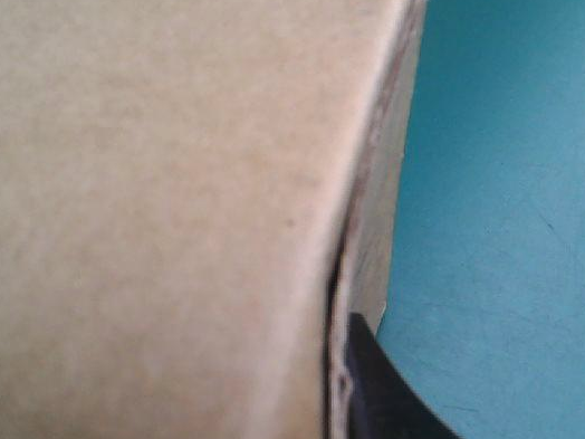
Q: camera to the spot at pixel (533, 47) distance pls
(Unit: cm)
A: 31 cm
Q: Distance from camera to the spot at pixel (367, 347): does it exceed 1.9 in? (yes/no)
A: yes
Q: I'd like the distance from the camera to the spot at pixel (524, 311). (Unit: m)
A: 0.24 m
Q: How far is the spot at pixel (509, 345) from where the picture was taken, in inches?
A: 9 in
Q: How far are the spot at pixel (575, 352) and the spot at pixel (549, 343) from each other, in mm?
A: 10 mm
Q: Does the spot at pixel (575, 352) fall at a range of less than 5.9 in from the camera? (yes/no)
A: no
